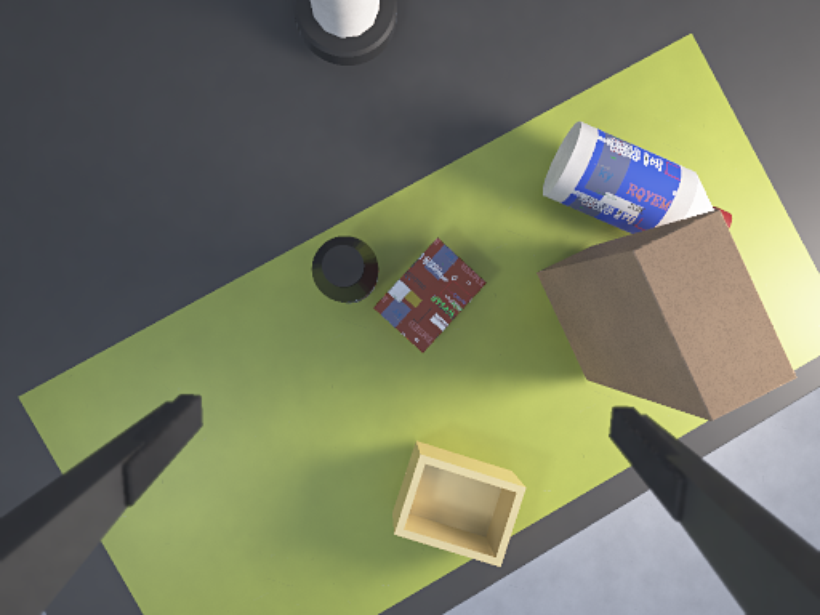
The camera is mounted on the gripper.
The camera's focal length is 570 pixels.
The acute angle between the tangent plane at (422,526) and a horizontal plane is 89°.
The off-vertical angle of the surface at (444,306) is 90°.
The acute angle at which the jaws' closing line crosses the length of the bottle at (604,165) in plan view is 21°.
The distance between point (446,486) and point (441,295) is 6.7 inches.
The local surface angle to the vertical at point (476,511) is 90°.
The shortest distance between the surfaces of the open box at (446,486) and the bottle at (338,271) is 5.3 inches.
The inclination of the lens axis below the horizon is 86°.
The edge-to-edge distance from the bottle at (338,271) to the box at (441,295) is 0.4 inches.
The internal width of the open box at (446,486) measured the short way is 2.2 inches.
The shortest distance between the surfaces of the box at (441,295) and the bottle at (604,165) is 3.5 inches.
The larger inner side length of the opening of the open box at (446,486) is 3.1 inches.
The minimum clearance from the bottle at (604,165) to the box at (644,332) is 0.6 inches.
